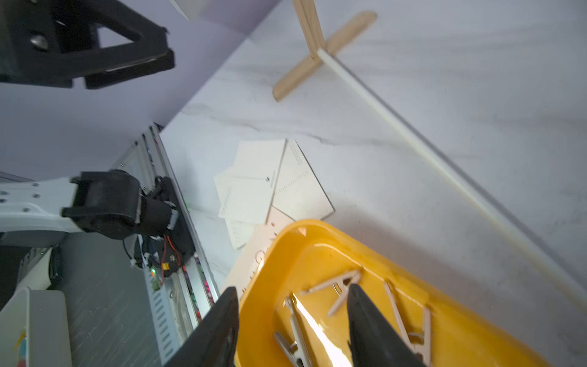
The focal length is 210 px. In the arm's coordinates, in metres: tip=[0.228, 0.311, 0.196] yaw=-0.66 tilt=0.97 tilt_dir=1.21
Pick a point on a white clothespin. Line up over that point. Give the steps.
White clothespin: pixel (351, 277)
Where the gripper would land: (349, 289)
Error right in the image ~ 0.005 m
Error up in the image ~ 0.011 m
Image right, in the arm's axes = (cos(yaw), sin(yaw)) = (cos(-0.66), sin(-0.66)) = (0.790, -0.613)
Image up, in the arm's axes = (-sin(yaw), cos(yaw)) = (0.613, 0.790)
Move = error right * image right + error up * image up = 0.005 * (0.790, -0.613) + 0.011 * (0.613, 0.790) = (0.011, 0.006) m
New position = tip + move = (0.228, 0.311) + (0.011, 0.006) = (0.239, 0.317) m
Distance to move = sqrt(0.011**2 + 0.006**2) = 0.013 m
Already lined up (within 0.02 m)? 0.013 < 0.02, so yes
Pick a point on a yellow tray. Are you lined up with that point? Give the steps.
Yellow tray: pixel (312, 253)
Where the gripper would land: (349, 289)
Error right in the image ~ -0.042 m
Error up in the image ~ 0.040 m
Image right, in the arm's axes = (cos(yaw), sin(yaw)) = (cos(-0.66), sin(-0.66)) = (0.790, -0.613)
Image up, in the arm's axes = (-sin(yaw), cos(yaw)) = (0.613, 0.790)
Move = error right * image right + error up * image up = -0.042 * (0.790, -0.613) + 0.040 * (0.613, 0.790) = (-0.009, 0.057) m
New position = tip + move = (0.228, 0.311) + (-0.009, 0.057) = (0.219, 0.368) m
Distance to move = sqrt((-0.009)**2 + 0.057**2) = 0.058 m
Lined up (within 0.02 m)? 0.058 >= 0.02, so no
